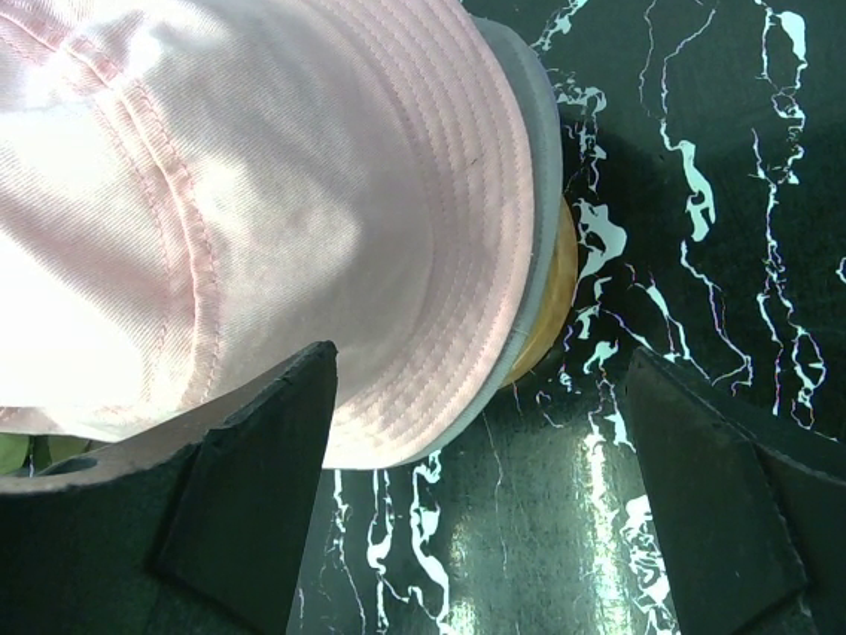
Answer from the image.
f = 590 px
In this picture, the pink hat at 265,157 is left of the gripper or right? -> It's left for the pink hat at 265,157.
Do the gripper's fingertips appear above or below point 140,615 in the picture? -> The gripper's fingertips appear above point 140,615 in the picture.
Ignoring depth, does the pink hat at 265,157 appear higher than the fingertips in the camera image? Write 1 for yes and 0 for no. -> 1.
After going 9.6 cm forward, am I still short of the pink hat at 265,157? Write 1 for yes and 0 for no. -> 0
